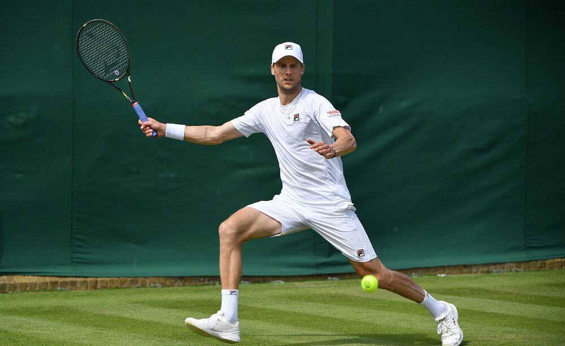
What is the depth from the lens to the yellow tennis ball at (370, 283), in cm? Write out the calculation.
Opposite edges: (360, 283), (378, 283)
Real span across the view ≈ 10.6 cm
Apparent span = 378 - 360 = 18 px
Focal length ≈ 1710 px
Distance from the camera = focal length × real span / apparent span = 1710 × 10.6 / 18 = 1007.0 cm
